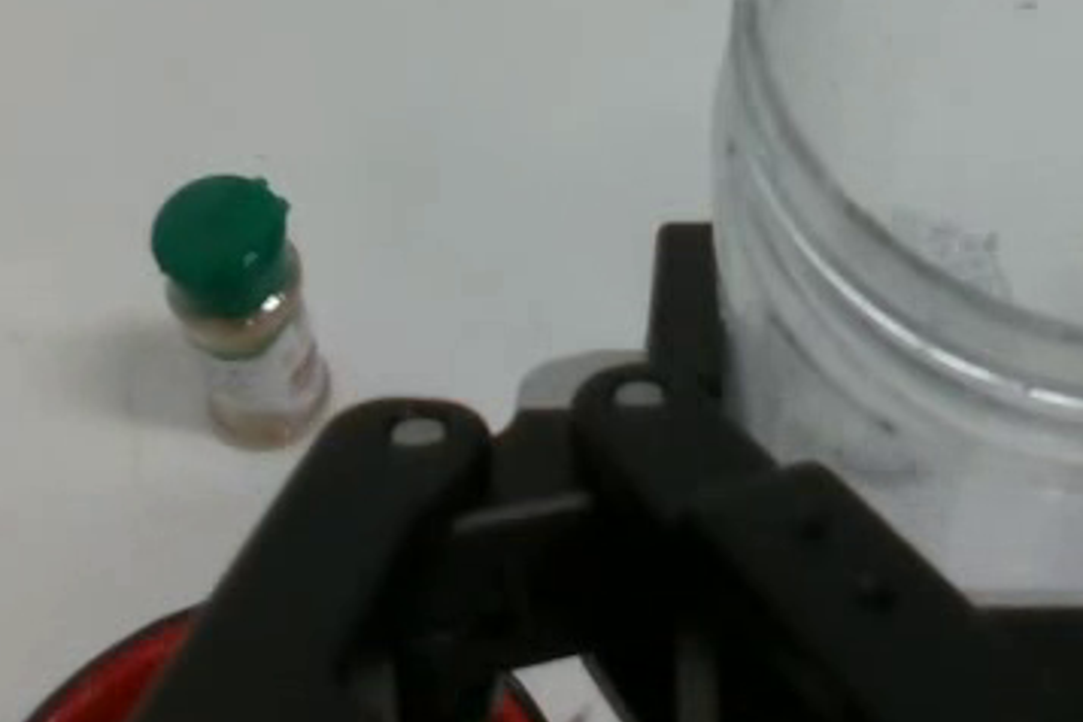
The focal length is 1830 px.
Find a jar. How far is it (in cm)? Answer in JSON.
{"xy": [229, 259], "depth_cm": 50.6}
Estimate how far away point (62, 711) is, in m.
0.470
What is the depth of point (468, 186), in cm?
64.4
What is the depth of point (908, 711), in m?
0.099
